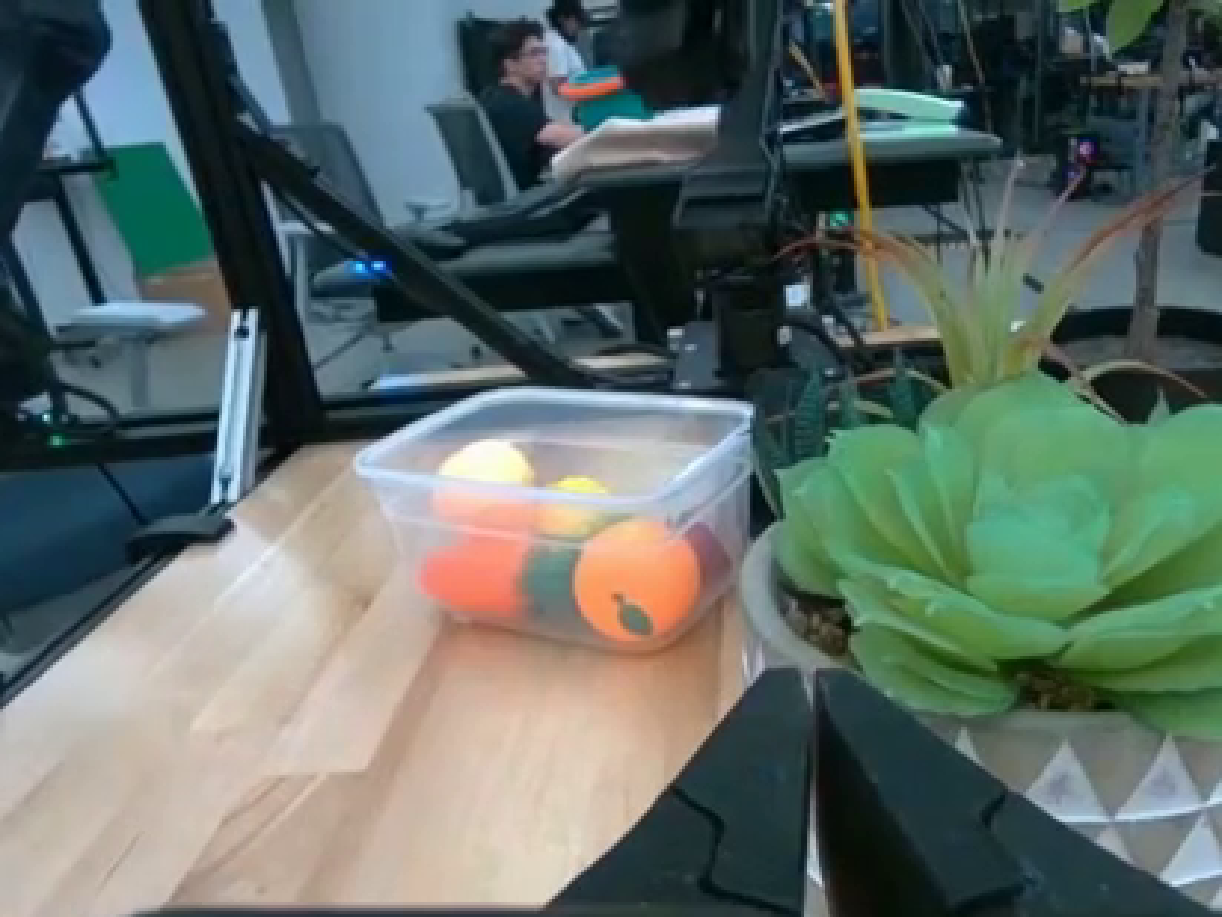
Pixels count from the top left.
Prompt: Say the depth of the fruit at (639, 574).
Options: 41 cm | 74 cm
Response: 41 cm

Prompt: Grasp planning: width of the fruit at (639, 574)?
Options: 3 cm | 5 cm
Response: 5 cm

